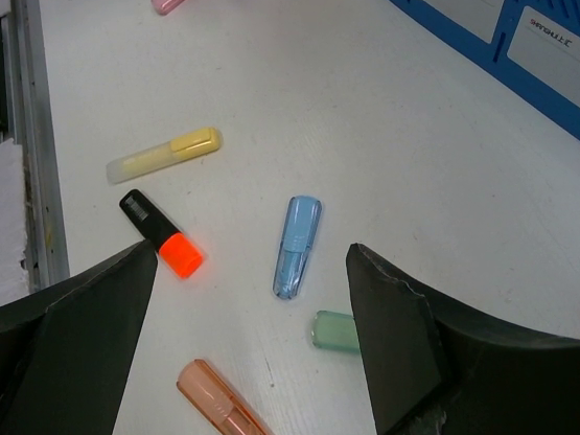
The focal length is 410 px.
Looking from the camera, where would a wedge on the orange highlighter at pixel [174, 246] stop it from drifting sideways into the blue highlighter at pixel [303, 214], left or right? right
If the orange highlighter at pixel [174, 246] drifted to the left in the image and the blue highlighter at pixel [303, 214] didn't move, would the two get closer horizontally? no
